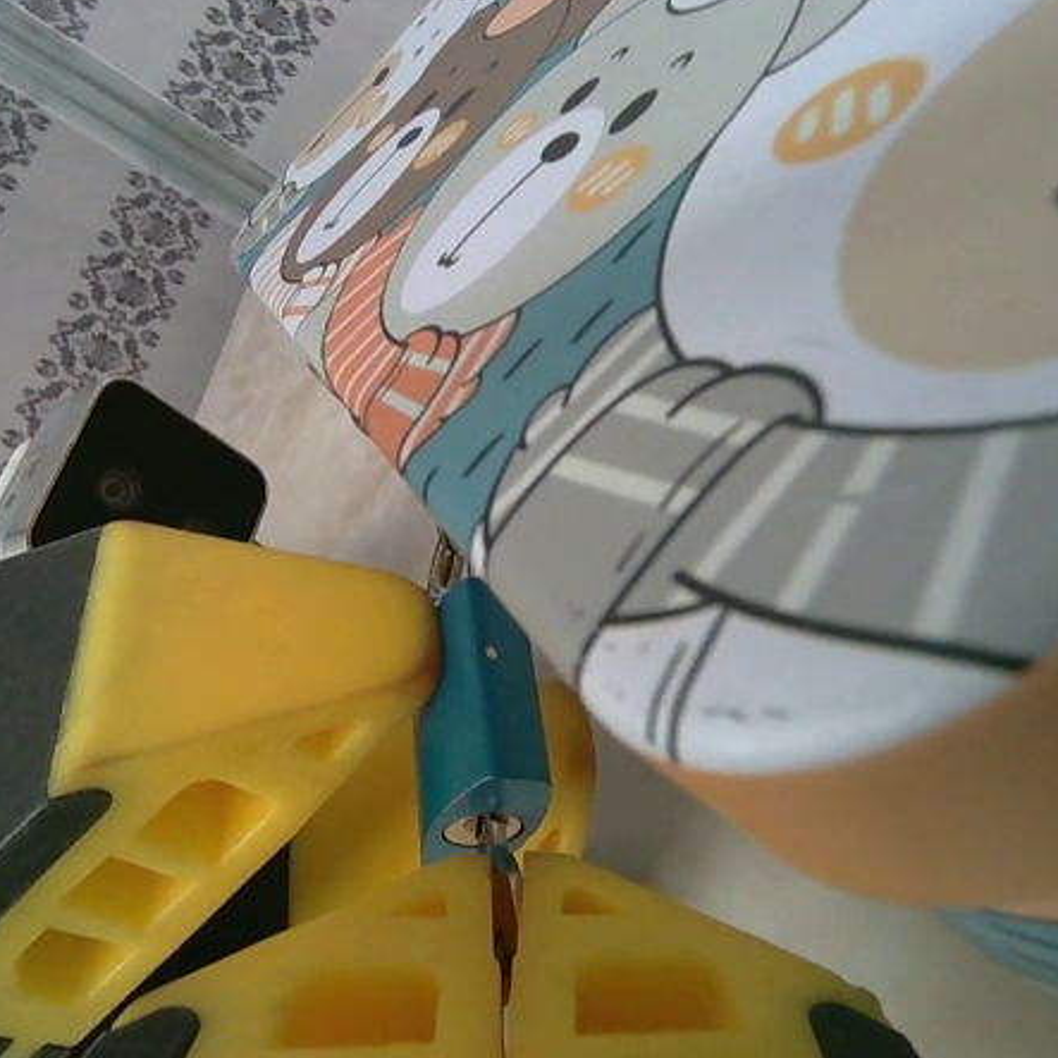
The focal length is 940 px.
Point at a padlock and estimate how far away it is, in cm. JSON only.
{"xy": [483, 712], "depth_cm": 9.7}
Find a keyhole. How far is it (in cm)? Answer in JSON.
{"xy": [483, 825], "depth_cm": 9.9}
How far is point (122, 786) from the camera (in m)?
0.087
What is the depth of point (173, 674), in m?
0.093
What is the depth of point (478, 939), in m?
0.073
